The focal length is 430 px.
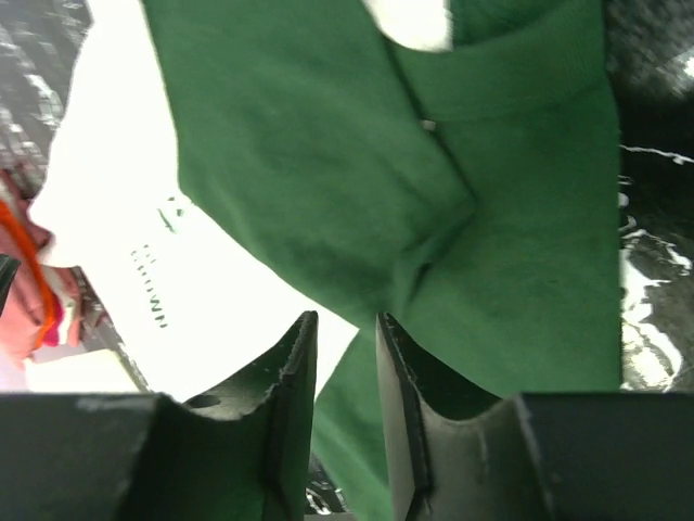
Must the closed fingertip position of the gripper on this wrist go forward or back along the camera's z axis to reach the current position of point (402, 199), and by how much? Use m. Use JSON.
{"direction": "forward", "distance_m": 0.051}

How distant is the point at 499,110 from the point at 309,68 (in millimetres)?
97

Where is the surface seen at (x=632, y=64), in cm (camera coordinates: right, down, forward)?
(8.5, -6.1, 12.7)

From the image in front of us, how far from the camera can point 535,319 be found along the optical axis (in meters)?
0.18

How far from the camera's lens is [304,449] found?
0.341 ft

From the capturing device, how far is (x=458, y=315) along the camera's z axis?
0.675 ft

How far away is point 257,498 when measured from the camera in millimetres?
64

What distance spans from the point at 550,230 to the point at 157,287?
15.18 inches

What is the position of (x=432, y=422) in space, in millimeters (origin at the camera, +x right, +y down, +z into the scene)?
(10, 19, 50)

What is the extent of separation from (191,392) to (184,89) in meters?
0.35

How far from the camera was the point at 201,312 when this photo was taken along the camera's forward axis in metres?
0.38

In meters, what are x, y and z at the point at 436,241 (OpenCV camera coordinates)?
(0.039, -0.011, 0.197)

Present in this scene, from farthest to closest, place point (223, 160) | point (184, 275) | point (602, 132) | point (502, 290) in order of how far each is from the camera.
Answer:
point (184, 275), point (223, 160), point (502, 290), point (602, 132)

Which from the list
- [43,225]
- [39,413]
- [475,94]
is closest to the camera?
[39,413]

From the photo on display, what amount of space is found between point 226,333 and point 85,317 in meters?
0.50

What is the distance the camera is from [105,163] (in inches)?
15.85

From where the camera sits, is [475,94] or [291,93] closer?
[475,94]

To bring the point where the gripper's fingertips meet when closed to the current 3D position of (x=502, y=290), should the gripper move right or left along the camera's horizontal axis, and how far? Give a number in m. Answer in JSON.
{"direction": "right", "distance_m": 0.068}

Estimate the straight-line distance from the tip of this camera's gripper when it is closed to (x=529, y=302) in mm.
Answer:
82

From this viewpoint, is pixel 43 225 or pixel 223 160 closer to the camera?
pixel 223 160

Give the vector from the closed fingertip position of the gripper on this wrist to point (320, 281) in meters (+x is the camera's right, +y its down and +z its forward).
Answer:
(-0.017, -0.009, 0.108)

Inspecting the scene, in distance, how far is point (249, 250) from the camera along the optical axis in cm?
28.5

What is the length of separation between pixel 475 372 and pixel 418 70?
5.66 inches

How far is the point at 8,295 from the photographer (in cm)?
51.8

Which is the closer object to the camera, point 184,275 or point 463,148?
point 463,148

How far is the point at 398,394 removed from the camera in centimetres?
8.2

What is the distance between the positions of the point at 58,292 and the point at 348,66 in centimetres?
64.4
